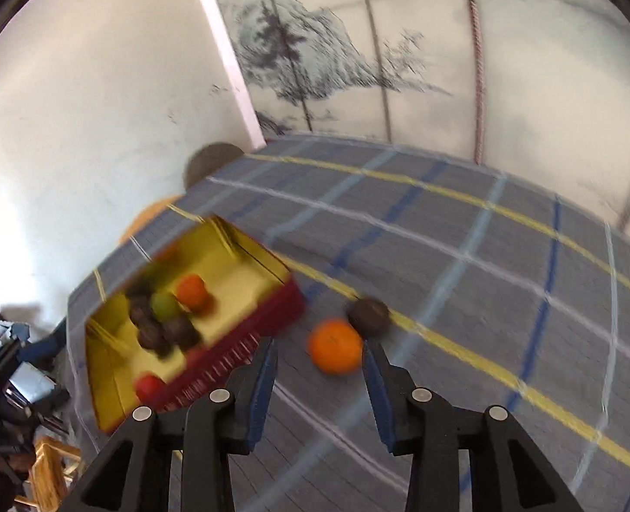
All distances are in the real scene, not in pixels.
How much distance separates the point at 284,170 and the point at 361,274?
30.6 centimetres

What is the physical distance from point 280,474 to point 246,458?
0.100 feet

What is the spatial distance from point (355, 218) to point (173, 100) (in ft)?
5.218

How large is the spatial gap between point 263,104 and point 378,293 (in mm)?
1625

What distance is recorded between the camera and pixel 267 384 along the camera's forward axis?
0.085 m

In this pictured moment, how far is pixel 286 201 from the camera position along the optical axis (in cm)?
39.5

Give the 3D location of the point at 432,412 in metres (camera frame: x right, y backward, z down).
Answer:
(0.035, -0.062, 0.046)

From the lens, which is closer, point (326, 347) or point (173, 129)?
point (326, 347)

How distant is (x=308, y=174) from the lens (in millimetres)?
448

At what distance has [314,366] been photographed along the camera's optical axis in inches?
7.97

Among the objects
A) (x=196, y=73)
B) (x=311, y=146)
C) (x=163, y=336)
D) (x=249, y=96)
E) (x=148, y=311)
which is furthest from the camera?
(x=249, y=96)

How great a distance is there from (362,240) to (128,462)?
0.936ft

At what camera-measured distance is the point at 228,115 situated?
155.7cm

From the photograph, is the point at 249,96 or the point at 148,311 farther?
the point at 249,96

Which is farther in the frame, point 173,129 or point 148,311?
point 173,129

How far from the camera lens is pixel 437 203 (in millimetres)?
321

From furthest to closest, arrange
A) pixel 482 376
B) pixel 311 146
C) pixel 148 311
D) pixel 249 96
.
pixel 249 96 > pixel 311 146 > pixel 148 311 > pixel 482 376

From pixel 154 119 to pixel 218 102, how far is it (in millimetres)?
447

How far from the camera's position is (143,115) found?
1163 mm

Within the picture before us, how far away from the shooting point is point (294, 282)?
0.219 m

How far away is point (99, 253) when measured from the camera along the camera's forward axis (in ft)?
4.174

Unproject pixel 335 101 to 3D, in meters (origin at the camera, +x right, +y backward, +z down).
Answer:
(0.094, -1.118, -0.747)

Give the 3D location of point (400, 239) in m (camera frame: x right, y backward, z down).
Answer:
(0.096, -0.287, -0.020)
